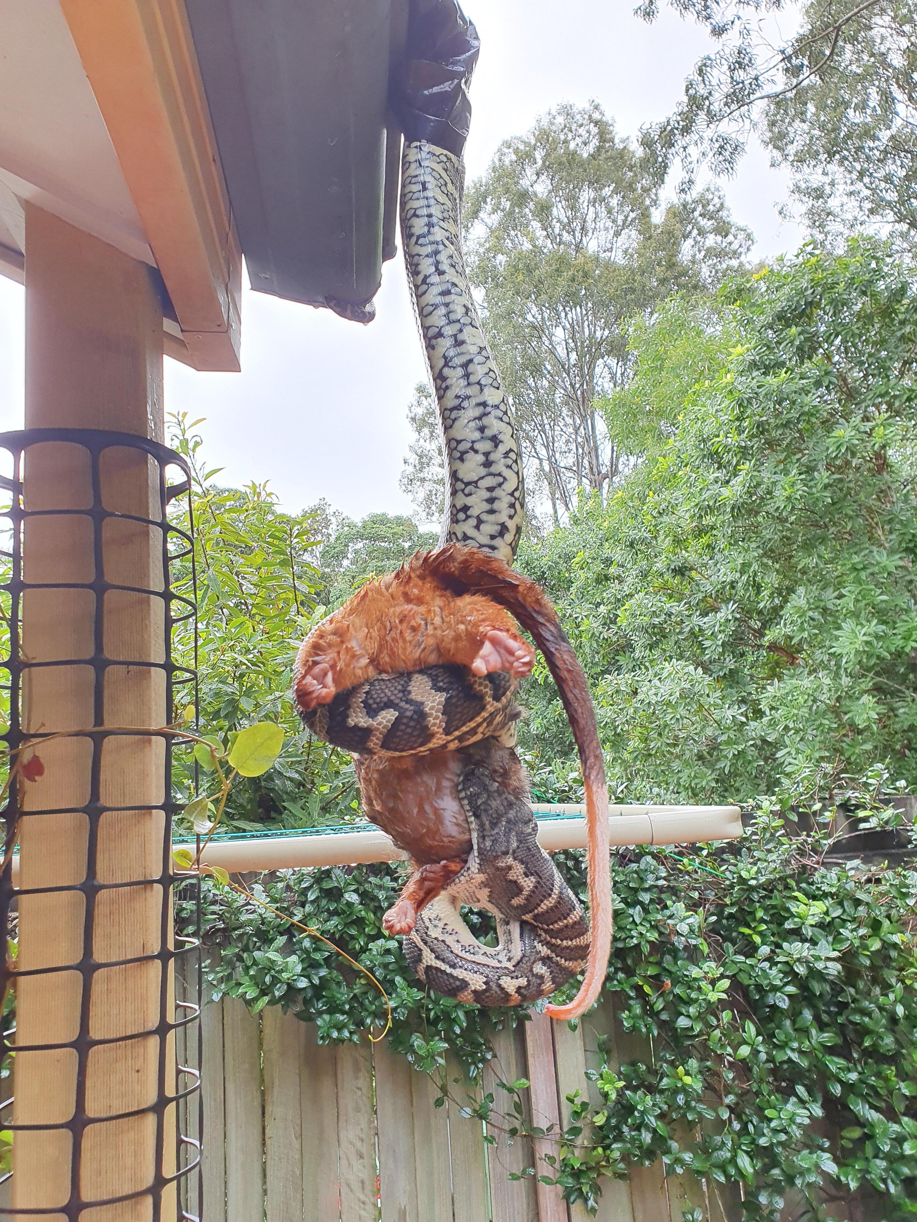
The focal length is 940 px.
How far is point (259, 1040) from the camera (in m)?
1.681
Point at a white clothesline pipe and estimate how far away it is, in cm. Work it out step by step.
Location: (550, 838)
Edge pixels: (12, 873), (741, 819)
Size in pixels = √((741 − 12)² + (873 − 819)²) = 731 px
Real size ≈ 95.0 cm
Distance = focal length × real size ÷ size in pixels = 940 × 95.0 ÷ 731 = 122.2 cm
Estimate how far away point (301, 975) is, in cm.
164.4
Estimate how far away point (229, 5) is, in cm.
67.0
